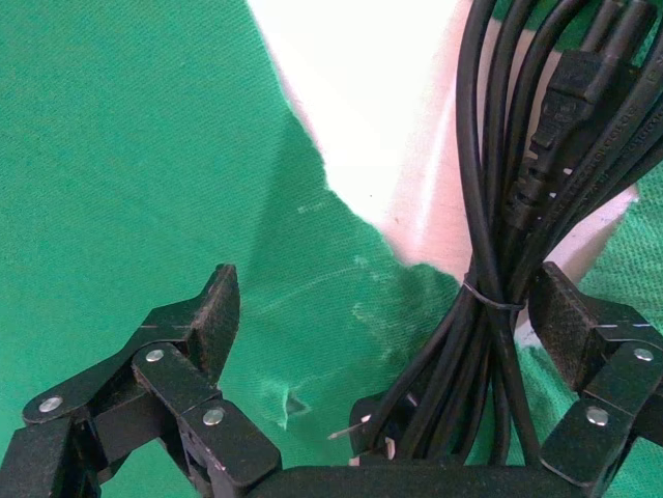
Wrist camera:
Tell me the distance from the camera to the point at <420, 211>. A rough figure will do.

153 millimeters

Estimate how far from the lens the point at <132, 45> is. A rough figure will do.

164 millimeters

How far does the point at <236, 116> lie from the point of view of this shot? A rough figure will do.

161 millimeters

